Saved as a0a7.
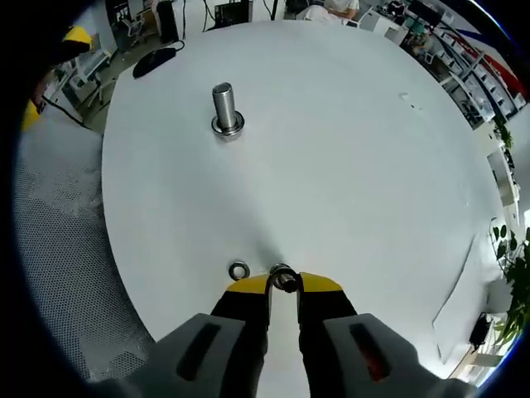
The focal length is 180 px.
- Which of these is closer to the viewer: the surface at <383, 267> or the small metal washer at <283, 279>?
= small metal washer at <283, 279>
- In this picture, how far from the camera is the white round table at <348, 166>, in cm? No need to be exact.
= 20
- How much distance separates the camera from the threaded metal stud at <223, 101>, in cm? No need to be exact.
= 14
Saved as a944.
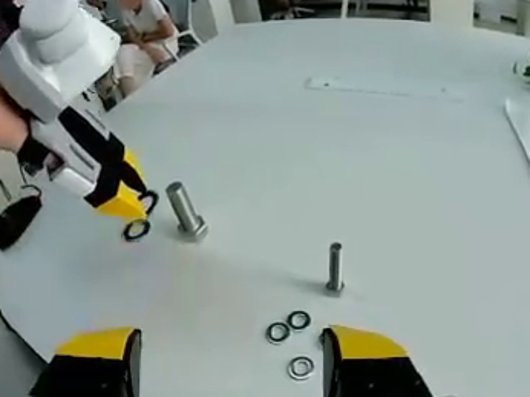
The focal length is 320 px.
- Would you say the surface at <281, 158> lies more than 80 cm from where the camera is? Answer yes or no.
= No
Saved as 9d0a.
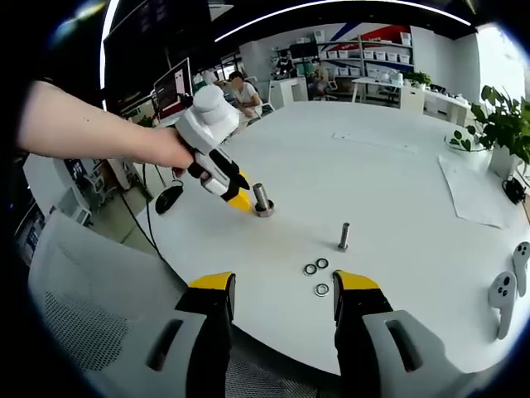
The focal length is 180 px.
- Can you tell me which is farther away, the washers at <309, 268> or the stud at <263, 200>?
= stud
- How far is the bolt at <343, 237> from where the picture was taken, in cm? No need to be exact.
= 24
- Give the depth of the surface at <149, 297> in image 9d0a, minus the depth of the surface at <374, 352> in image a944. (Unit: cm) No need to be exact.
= 14
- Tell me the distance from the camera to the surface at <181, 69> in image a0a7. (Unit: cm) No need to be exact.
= 23
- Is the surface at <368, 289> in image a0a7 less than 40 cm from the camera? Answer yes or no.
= Yes
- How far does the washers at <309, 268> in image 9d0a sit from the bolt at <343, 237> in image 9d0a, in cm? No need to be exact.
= 7
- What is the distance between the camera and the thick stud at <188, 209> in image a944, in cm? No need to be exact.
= 33
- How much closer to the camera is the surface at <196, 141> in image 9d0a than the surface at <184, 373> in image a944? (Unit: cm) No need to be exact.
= 3
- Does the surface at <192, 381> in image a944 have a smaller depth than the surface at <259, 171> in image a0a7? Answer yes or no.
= No
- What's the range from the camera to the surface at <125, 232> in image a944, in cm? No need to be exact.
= 37
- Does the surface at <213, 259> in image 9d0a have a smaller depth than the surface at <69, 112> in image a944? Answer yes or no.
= No
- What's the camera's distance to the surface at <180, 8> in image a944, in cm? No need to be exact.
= 251
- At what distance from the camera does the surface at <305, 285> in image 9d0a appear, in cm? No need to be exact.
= 23
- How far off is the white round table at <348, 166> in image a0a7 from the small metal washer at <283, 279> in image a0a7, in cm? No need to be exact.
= 15
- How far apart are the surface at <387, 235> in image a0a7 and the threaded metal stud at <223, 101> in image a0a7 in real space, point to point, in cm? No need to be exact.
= 23
